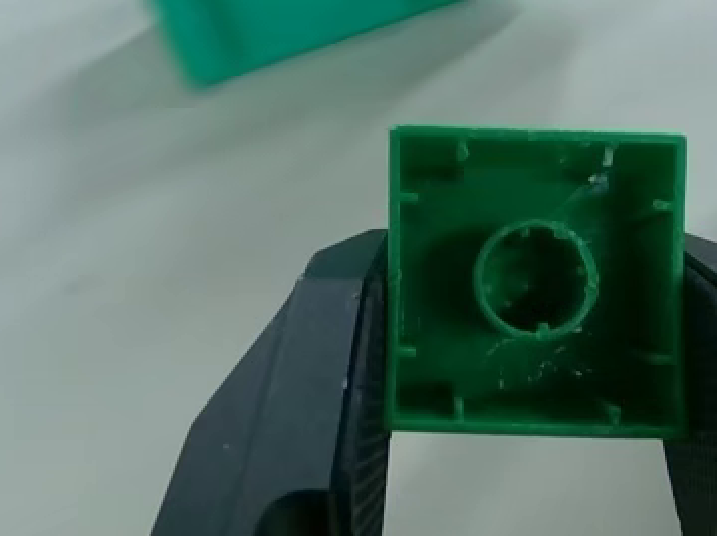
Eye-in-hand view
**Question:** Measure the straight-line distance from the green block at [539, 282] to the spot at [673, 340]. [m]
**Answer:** 0.016 m or so.

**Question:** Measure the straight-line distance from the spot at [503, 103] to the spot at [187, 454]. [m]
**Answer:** 0.262 m or so.

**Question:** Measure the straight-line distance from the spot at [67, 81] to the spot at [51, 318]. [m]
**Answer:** 0.188 m or so.

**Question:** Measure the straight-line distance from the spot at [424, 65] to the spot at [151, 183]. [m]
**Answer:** 0.124 m or so.

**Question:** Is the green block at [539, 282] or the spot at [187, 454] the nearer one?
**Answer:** The spot at [187, 454] is closest.

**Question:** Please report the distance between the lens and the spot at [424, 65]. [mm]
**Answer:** 340 mm or so.

